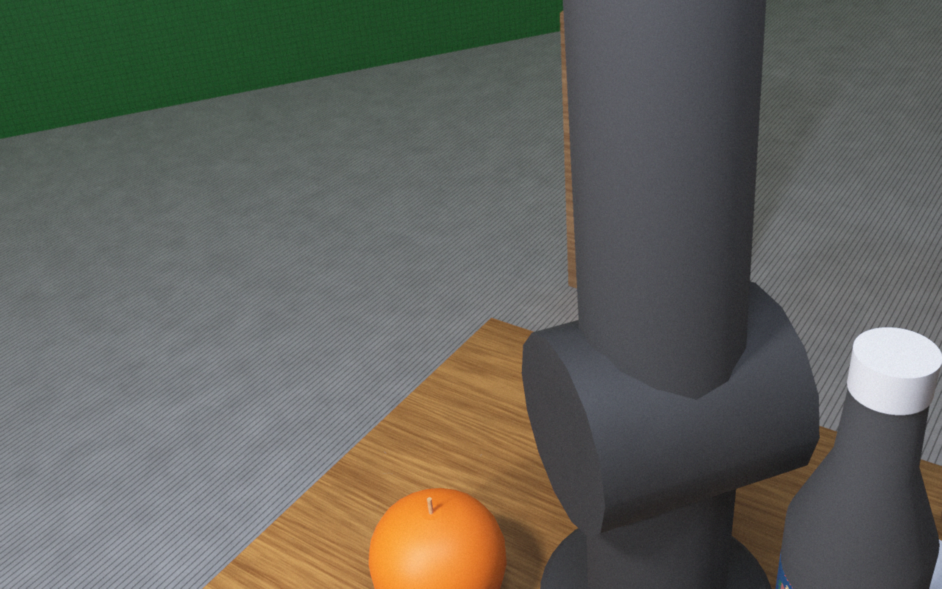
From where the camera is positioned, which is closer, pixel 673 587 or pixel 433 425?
pixel 673 587

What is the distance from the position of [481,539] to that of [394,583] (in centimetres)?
5.1

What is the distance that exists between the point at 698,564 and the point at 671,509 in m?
0.06

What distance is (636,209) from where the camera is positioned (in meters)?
0.36

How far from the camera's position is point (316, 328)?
76.97 inches

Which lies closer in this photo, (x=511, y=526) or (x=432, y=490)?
(x=432, y=490)

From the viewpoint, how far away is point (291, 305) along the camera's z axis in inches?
80.01

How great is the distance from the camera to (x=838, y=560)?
15.28 inches

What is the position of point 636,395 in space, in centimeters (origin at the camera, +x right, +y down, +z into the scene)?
(6.7, 4.1, 39.7)

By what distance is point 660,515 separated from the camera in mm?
437

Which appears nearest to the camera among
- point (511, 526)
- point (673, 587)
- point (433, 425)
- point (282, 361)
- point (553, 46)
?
point (673, 587)

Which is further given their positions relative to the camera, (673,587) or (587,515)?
(673,587)

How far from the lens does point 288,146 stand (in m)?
2.68

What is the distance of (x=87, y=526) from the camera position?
1.56 metres

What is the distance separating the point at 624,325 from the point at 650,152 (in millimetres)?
76

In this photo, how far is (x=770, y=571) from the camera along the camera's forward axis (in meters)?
0.56

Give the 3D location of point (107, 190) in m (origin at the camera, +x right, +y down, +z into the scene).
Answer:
(-0.941, -0.269, 2.545)

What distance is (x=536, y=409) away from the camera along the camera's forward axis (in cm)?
46.2

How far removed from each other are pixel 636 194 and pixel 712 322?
65 millimetres

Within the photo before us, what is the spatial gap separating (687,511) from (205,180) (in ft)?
7.49

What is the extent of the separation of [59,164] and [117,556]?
1536 mm

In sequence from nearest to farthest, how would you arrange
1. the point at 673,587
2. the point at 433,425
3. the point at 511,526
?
the point at 673,587 < the point at 511,526 < the point at 433,425

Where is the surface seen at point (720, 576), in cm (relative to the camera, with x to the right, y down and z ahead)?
(12.2, 13.7, 47.9)
